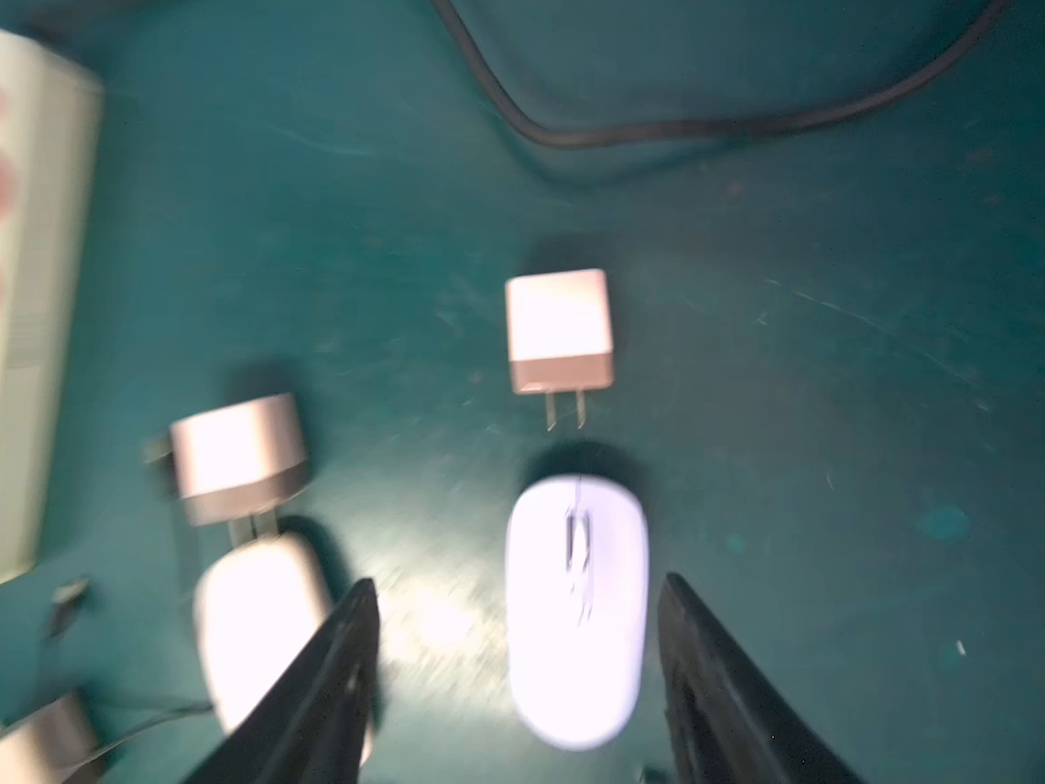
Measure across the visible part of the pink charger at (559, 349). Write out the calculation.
Actual span ≈ 4.3 cm
Edges: (508, 354), (613, 345)
Span in the image = √((613 - 508)² + (354 - 345)²) = 105 px
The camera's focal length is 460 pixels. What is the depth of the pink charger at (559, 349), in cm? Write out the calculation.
Distance from the camera = focal length · actual span / span in the image = 460 · 4.3 / 105 = 18.8 cm
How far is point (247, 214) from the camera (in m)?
0.23
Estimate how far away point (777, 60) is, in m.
0.20
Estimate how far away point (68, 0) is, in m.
0.24
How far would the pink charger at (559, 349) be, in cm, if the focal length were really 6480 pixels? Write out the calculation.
Distance from the camera = focal length · actual span / span in the image = 6480 · 4.3 / 105 = 265.4 cm
